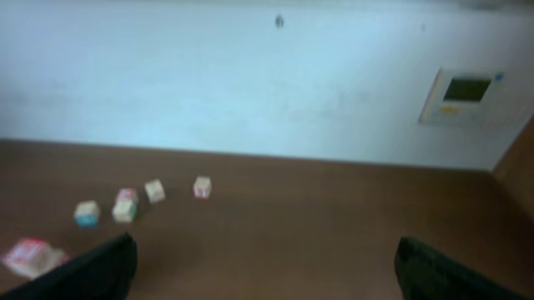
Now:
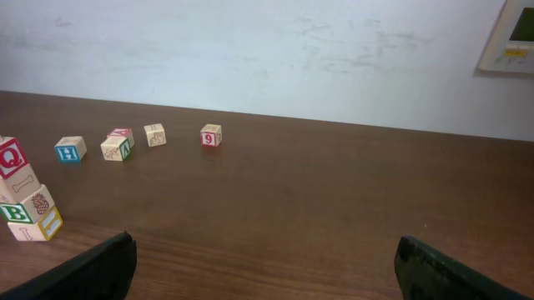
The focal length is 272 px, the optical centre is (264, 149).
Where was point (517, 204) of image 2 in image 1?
[434, 240]
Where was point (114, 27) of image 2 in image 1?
[106, 87]
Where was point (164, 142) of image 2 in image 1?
[164, 197]
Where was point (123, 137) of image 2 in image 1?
[130, 200]
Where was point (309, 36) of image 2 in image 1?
[279, 95]
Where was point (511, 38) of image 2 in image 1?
[444, 99]
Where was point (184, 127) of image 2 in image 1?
[178, 176]
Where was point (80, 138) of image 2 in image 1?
[94, 204]
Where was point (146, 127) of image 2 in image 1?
[147, 187]
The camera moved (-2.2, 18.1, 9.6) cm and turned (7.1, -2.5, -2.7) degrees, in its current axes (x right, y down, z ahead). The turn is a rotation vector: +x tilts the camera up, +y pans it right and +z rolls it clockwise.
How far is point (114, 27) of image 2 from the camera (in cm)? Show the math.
In image 1: (106, 87)
Lens distortion: small
With the camera's turn undone = (106, 87) rotated by (-7.1, 2.5, 2.7) degrees = (127, 116)
Disparity in y = 116 - 27 = 89 px
Pixels from centre = 116 - 149 = -33 px
Depth = (focal length × move down - pixels from centre × move ahead) / disparity = (272 × 18.1 - (-33) × 9.6) / 89 = (4923.2 - (-316.8)) / 89 = 5240 / 89 = 58.9 cm
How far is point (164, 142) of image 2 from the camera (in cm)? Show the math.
In image 1: (164, 197)
Lens distortion: small
With the camera's turn undone = (164, 197) rotated by (-7.1, 2.5, 2.7) degrees = (172, 227)
Disparity in y = 227 - 142 = 85 px
Pixels from centre = 227 - 149 = 78 px
Depth = (focal length × move down - pixels from centre × move ahead) / disparity = (272 × 18.1 - 78 × 9.6) / 85 = (4923.2 - 748.8) / 85 = 4174.4 / 85 = 49.1 cm
